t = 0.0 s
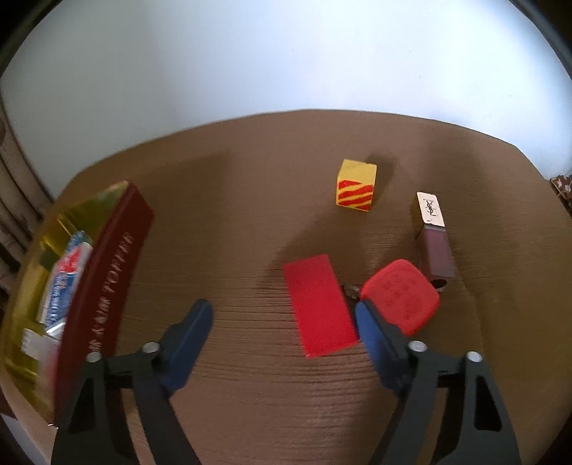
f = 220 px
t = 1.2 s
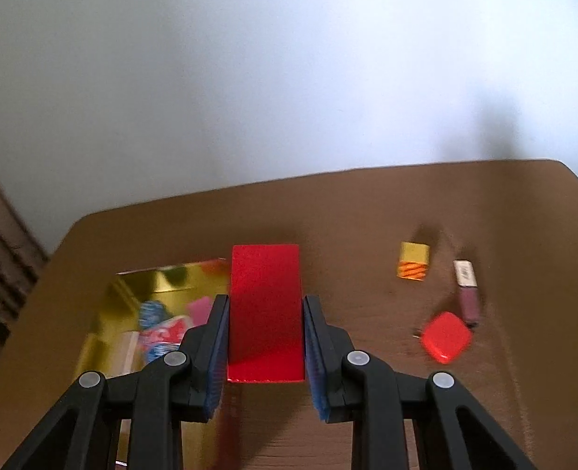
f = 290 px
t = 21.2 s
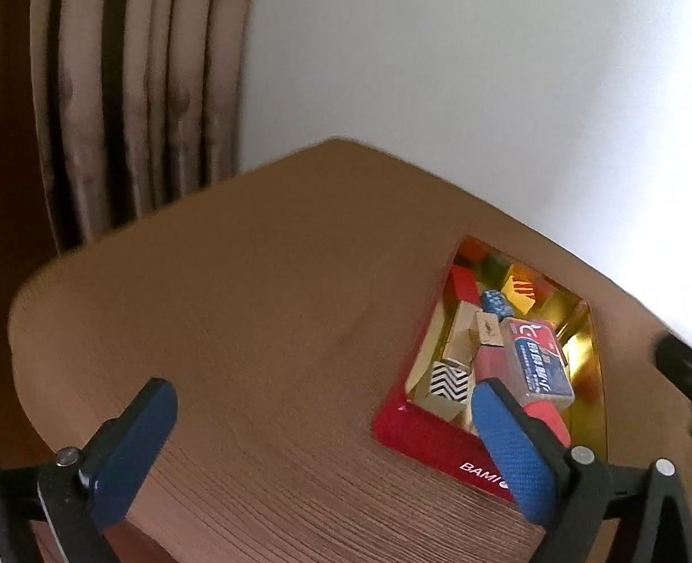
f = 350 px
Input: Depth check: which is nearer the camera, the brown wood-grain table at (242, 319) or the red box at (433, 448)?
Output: red box
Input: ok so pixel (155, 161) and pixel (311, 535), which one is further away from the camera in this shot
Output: pixel (155, 161)
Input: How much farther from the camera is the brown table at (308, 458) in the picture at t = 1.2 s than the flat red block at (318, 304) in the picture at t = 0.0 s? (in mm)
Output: 71
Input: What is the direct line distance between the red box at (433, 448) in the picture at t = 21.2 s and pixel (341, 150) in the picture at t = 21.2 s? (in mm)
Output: 514
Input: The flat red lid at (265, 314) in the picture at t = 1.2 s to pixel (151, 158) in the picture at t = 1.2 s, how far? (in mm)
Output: 484
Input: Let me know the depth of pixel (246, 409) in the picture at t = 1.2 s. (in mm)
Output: 239
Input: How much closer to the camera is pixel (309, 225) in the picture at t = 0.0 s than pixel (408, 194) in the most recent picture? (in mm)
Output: 332
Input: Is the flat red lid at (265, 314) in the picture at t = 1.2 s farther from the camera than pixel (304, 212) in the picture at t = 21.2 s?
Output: no
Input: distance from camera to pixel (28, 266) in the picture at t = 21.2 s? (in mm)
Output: 471
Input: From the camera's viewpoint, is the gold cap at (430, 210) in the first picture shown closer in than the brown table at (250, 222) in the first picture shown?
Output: yes
